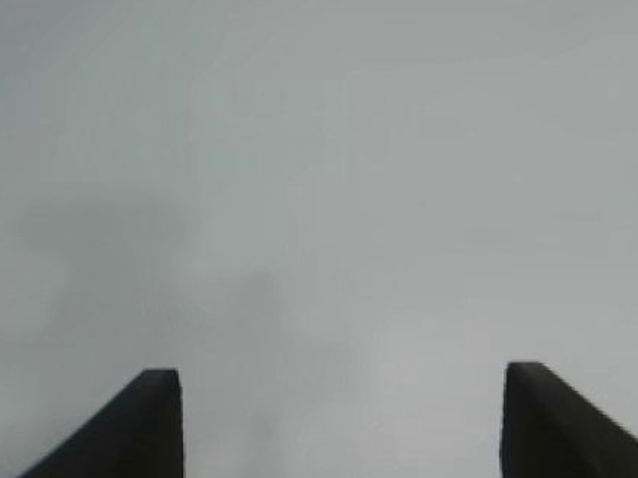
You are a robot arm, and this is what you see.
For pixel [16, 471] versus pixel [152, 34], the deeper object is pixel [152, 34].
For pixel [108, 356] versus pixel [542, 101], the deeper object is pixel [542, 101].
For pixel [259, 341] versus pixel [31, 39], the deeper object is pixel [31, 39].
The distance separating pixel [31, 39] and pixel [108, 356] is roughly 0.261 m.
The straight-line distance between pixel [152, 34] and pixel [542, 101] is 0.264 m.
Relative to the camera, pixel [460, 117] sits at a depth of 0.443 m.
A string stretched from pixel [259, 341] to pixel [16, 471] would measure 0.126 m.
